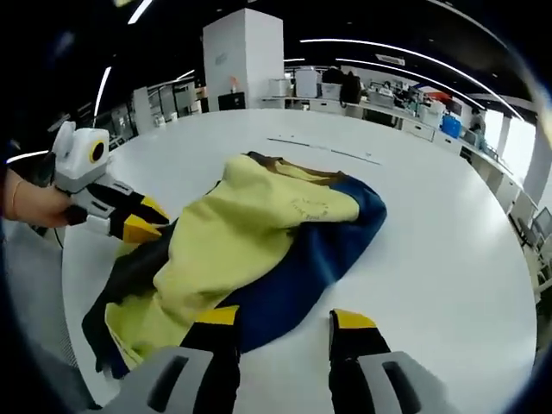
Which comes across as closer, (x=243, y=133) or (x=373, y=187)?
(x=373, y=187)

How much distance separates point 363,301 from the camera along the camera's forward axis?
0.129m

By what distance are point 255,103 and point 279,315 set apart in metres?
2.892

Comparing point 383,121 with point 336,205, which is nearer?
point 336,205

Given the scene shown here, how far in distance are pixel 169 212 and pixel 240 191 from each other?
0.128m

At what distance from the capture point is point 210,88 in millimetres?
2270

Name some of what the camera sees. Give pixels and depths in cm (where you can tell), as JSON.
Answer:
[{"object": "white round table", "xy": [449, 250]}, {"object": "thin pale strip", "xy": [323, 148], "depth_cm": 38.2}, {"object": "white pillar", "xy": [247, 55]}]

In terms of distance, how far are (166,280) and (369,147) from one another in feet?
1.639

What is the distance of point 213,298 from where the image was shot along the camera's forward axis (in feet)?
0.375

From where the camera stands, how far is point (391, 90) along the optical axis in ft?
12.048

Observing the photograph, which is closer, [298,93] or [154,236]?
[154,236]

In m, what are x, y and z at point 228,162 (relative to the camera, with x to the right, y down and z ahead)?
(-0.069, -0.079, 0.219)

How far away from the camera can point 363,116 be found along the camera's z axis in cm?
251.8

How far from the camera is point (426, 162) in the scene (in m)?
0.372

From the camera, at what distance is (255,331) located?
11.1cm

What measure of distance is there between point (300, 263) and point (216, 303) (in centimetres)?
7.4

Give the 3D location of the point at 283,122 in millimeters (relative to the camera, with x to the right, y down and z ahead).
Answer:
(3, -394, 626)

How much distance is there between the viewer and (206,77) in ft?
7.074
